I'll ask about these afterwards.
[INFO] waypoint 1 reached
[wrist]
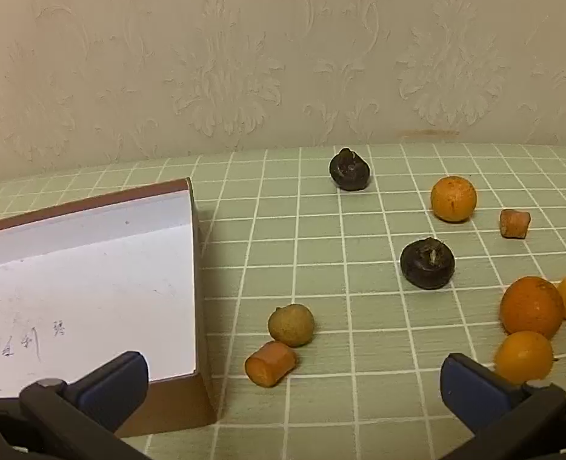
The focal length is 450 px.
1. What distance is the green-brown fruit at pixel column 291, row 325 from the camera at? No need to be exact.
around 26 cm
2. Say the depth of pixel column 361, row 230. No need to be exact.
around 37 cm
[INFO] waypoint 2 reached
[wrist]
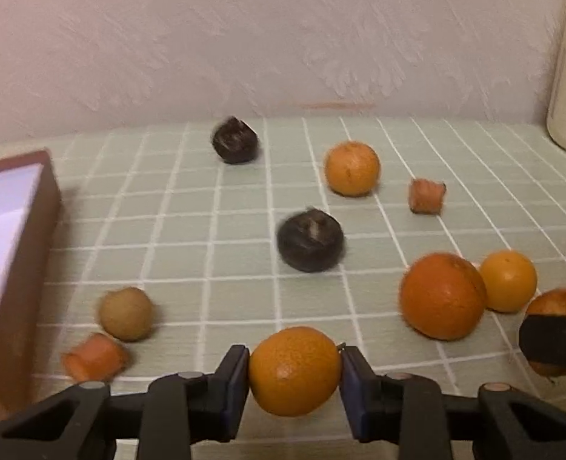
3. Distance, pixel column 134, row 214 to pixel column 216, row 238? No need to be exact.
around 7 cm
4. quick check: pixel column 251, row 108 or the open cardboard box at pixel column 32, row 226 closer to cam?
the open cardboard box at pixel column 32, row 226
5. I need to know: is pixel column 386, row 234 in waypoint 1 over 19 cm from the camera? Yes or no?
yes
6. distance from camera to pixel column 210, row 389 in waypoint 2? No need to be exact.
around 11 cm
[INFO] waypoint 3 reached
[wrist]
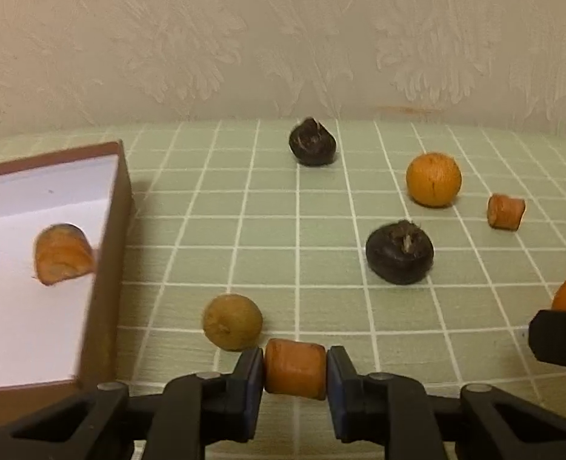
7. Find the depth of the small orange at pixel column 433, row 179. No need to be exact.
around 29 cm
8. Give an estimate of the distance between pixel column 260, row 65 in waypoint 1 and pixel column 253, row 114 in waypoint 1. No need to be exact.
around 6 cm
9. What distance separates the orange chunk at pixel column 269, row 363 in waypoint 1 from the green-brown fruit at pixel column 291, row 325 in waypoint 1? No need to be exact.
around 3 cm
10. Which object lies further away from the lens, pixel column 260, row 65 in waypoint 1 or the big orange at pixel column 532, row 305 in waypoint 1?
pixel column 260, row 65 in waypoint 1
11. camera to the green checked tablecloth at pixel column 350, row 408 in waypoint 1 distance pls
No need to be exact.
around 23 cm
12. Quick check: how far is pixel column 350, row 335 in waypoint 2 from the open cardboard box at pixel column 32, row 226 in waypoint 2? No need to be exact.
around 19 cm
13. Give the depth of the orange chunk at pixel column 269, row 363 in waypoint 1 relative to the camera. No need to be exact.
around 24 cm
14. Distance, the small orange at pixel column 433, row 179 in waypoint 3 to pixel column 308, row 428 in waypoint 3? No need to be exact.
around 19 cm
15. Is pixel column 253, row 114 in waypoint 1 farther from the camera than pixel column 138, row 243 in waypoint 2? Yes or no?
yes
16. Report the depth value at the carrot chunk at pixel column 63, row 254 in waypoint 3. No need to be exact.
around 23 cm
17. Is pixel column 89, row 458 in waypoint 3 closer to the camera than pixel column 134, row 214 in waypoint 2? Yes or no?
yes
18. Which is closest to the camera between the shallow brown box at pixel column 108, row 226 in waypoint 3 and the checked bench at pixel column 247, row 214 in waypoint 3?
the shallow brown box
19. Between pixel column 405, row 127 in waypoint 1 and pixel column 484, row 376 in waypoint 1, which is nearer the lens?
pixel column 484, row 376 in waypoint 1
